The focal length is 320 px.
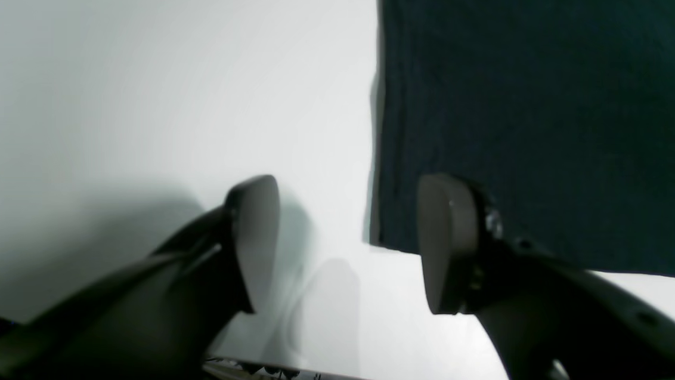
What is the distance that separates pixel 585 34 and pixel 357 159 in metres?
0.205

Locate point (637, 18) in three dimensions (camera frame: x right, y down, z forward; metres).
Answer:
(0.238, -0.136, 0.244)

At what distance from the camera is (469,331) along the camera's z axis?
0.150 metres

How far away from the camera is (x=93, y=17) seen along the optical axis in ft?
0.627

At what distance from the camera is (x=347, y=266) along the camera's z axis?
0.156m

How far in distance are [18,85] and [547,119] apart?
0.976 ft

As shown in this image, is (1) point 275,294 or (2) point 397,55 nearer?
(1) point 275,294

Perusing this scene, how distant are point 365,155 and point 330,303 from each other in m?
0.079

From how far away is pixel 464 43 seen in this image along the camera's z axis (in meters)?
0.214

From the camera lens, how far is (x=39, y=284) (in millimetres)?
141

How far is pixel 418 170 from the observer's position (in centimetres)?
17.7

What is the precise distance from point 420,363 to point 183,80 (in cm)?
18.8

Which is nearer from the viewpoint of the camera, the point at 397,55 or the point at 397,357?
the point at 397,357

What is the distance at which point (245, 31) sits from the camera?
199 mm

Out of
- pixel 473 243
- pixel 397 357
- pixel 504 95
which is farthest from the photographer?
pixel 504 95

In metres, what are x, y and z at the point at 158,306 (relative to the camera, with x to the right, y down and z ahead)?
(-0.035, 0.023, 0.064)

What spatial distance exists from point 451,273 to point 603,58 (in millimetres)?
247

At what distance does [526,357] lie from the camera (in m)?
0.067

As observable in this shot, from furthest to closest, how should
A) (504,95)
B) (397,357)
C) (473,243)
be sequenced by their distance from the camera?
(504,95)
(397,357)
(473,243)

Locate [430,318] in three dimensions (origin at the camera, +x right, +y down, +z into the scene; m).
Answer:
(0.044, 0.061, 0.151)

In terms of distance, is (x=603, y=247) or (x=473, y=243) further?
(x=603, y=247)

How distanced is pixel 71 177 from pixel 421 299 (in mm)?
176

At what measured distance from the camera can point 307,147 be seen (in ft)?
0.577
